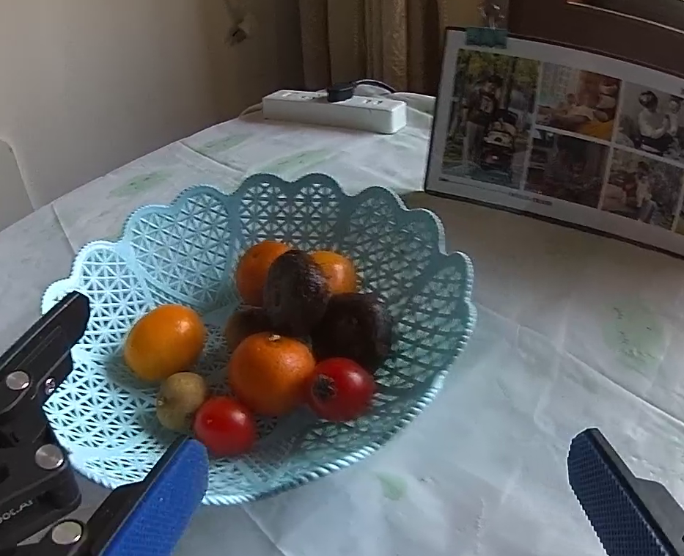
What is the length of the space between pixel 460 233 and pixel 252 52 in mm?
703

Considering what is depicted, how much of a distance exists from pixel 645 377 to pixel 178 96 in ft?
2.743

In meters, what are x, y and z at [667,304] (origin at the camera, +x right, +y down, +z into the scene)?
(0.216, 0.015, 0.244)

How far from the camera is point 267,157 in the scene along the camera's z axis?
17.55 inches

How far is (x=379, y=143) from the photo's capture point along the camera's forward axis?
463 millimetres

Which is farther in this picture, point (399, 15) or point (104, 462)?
point (399, 15)

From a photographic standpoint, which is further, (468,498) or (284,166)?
(284,166)

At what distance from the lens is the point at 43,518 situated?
80 mm

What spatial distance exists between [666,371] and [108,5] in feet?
2.866

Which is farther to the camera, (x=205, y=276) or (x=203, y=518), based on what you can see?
(x=205, y=276)

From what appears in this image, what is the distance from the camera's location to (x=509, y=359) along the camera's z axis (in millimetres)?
222

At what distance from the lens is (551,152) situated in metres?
0.313

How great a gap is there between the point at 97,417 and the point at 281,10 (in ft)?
2.839

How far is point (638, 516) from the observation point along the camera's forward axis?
6.3 cm

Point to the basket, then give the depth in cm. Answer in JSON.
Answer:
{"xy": [158, 257], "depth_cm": 26.6}

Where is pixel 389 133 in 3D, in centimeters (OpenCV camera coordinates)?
(5.1, -16.3, 48.8)

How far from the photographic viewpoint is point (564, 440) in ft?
0.592

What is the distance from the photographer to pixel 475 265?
0.945ft
